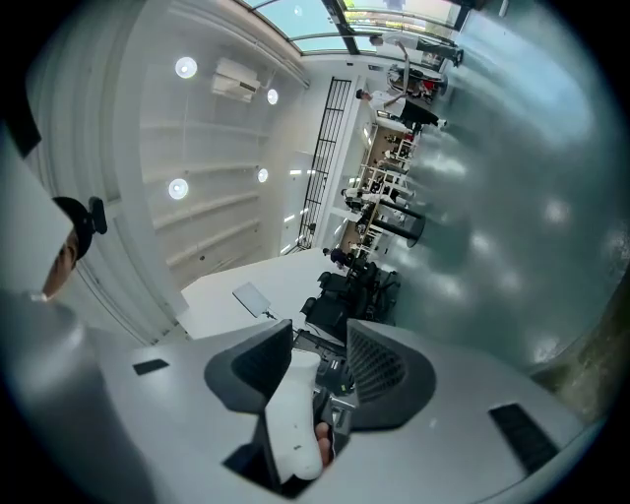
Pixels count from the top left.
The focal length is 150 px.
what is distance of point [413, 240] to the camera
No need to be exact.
Roughly 207 cm.
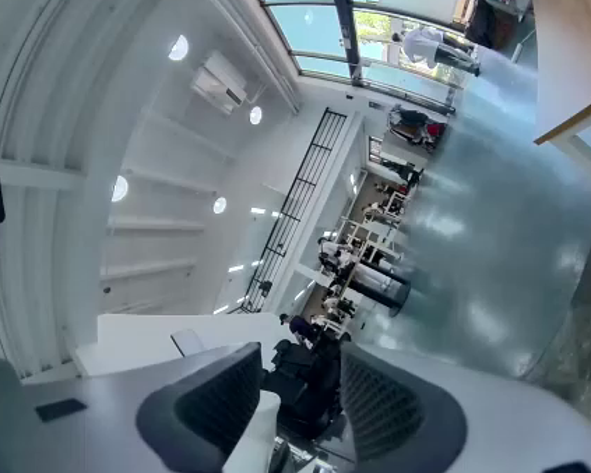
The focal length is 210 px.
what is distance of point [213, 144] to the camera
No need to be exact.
Roughly 616 cm.
